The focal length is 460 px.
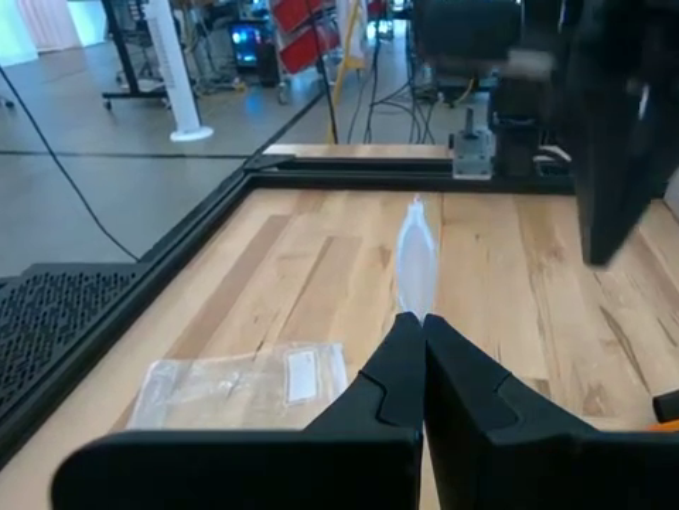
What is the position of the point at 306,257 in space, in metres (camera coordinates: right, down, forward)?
(-0.035, 0.002, 0.505)

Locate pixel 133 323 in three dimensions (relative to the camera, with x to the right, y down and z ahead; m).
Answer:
(-0.186, 0.063, 0.435)

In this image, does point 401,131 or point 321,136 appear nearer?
point 401,131

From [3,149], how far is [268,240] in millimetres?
3698

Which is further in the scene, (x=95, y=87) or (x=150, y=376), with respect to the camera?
(x=95, y=87)

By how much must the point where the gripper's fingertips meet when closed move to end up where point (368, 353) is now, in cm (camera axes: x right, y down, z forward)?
(0.4, 6.0, 26.4)

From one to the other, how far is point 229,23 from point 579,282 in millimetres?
4424

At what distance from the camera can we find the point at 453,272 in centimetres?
45.4

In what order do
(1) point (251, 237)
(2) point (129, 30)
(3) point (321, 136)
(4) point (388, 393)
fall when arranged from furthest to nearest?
(2) point (129, 30)
(3) point (321, 136)
(1) point (251, 237)
(4) point (388, 393)

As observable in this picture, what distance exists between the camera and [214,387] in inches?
14.13

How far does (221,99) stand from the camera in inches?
164.48

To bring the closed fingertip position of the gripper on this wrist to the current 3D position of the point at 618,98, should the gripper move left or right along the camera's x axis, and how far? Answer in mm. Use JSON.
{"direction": "right", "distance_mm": 88}

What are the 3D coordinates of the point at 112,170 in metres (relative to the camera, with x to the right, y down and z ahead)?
(-1.355, -0.505, 2.887)

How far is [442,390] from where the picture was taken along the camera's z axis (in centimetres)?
7.8

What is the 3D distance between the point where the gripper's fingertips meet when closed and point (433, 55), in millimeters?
122

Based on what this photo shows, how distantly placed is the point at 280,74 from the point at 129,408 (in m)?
3.928

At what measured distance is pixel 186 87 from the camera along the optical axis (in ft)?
10.558

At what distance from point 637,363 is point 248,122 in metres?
3.505

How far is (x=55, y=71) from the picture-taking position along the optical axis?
536.4cm

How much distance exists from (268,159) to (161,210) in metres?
1.820

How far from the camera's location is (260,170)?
679 millimetres

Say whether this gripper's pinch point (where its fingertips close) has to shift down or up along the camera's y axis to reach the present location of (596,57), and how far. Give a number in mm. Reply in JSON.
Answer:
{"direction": "up", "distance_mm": 95}

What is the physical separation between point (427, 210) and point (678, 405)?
1.140 ft

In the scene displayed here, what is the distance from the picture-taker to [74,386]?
0.374 m

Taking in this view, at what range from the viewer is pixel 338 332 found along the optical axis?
398mm

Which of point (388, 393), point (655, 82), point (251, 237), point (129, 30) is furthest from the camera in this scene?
point (129, 30)

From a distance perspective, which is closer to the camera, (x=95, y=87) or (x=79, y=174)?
(x=79, y=174)
